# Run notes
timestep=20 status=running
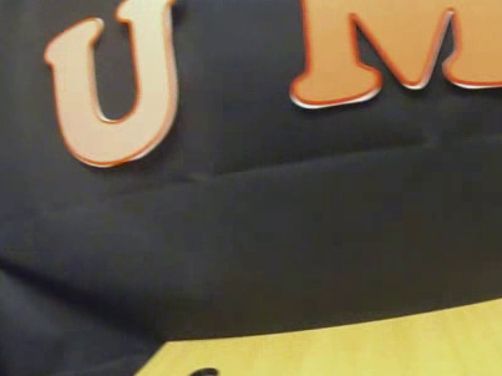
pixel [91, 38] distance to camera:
24.0 inches
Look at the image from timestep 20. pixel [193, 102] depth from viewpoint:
22.8 inches
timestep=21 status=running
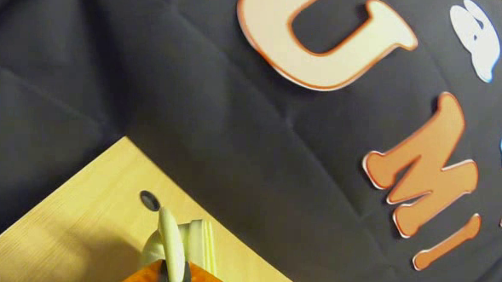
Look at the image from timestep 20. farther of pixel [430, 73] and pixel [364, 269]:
Pixel [364, 269]
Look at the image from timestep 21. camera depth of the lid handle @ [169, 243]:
4.9 inches
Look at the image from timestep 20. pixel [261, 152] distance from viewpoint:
22.5 inches
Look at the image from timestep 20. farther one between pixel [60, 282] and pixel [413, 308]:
Pixel [60, 282]
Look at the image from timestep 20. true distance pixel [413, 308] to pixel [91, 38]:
29.8 inches
